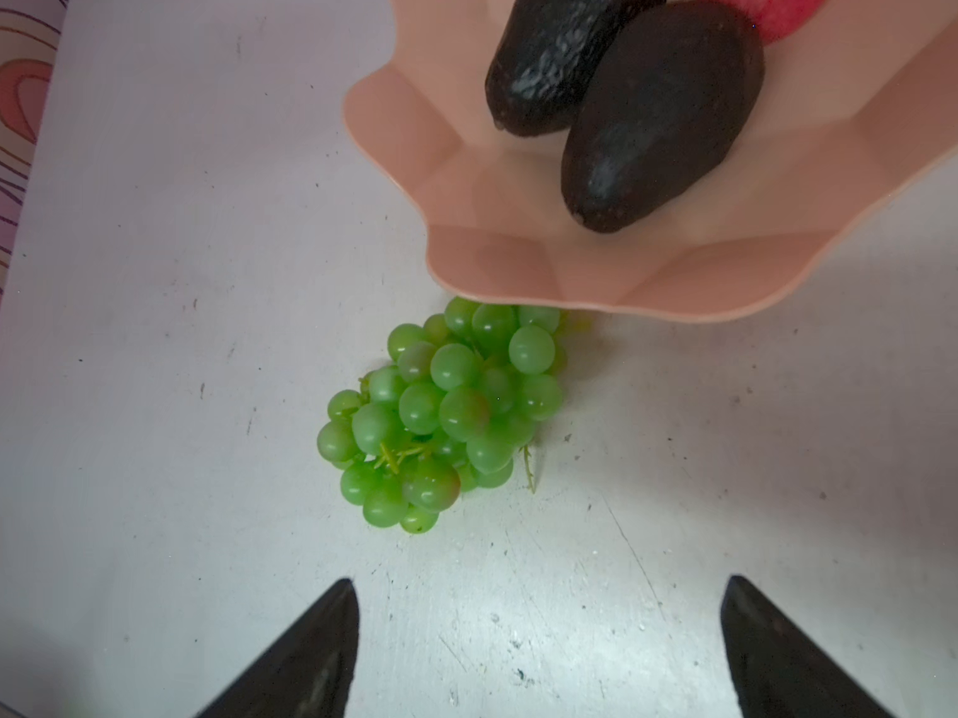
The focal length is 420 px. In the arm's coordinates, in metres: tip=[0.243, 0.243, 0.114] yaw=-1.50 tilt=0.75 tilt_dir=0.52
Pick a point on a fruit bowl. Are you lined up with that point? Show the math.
Fruit bowl: pixel (912, 65)
Spot straight below the gripper: (617, 523)
Offset right in the image ≈ 0.113 m
Offset up in the image ≈ 0.147 m
Image right, in the arm's axes = (cos(yaw), sin(yaw)) = (cos(-1.50), sin(-1.50)) = (0.071, -0.997)
Image up, in the arm's axes = (-sin(yaw), cos(yaw)) = (0.997, 0.071)
Move = offset right × image right + offset up × image up = 0.113 × (0.071, -0.997) + 0.147 × (0.997, 0.071) = (0.155, -0.102) m
New position = tip + move = (0.243, 0.243) + (0.155, -0.102) = (0.398, 0.141) m
Length of the move = √(0.155² + (-0.102)²) = 0.186 m
Lined up (within 0.02 m)? 0.186 ≥ 0.02, so no
